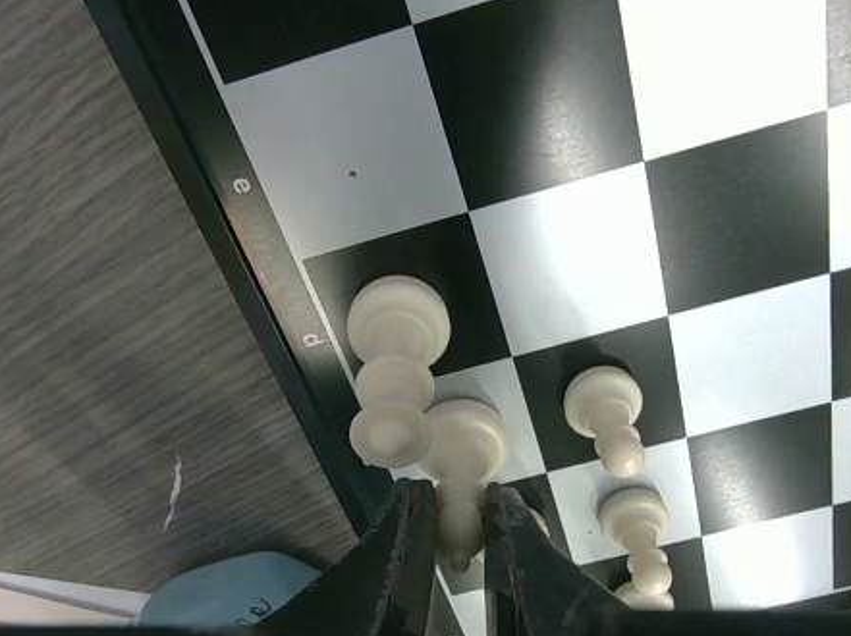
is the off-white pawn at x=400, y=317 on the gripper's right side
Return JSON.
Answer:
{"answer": false}
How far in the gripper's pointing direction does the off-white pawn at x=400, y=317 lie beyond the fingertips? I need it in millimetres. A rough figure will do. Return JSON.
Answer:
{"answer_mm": 17}
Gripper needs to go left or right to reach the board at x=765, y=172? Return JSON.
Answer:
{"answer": "right"}
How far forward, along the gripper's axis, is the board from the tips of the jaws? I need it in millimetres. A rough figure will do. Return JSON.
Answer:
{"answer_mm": 34}
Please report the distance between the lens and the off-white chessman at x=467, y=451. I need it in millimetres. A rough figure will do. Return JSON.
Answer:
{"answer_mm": 154}
